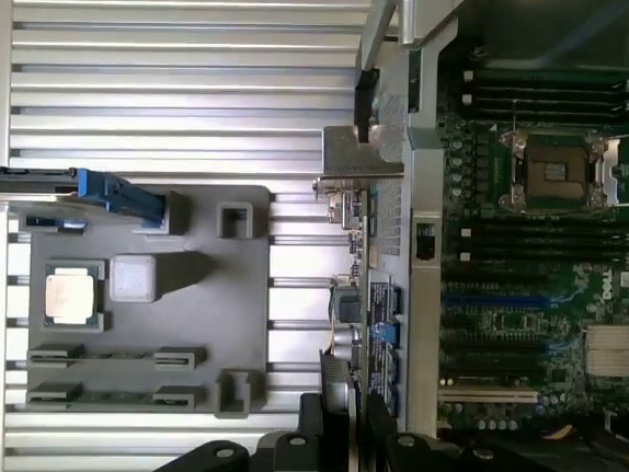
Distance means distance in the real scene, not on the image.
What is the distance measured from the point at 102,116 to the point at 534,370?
0.459 meters

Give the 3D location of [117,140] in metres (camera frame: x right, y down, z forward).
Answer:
(-0.186, -0.090, 0.404)

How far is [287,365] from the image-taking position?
1.315 feet

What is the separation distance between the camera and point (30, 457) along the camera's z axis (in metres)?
0.392

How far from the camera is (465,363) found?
0.383m

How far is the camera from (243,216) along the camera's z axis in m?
0.384

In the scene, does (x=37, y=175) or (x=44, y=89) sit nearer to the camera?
(x=37, y=175)

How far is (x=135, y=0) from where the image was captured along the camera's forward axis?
40.7 cm

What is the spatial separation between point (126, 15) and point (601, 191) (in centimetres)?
46.5

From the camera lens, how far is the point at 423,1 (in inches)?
9.44

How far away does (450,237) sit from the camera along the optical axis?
1.257 feet

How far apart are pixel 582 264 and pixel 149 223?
385 mm

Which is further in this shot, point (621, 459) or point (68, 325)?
point (68, 325)

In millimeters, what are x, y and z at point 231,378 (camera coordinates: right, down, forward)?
(-74, 127, 380)

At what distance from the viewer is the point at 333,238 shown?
40.6 cm

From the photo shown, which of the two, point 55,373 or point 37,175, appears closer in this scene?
point 37,175

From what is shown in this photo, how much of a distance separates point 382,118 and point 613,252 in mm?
247
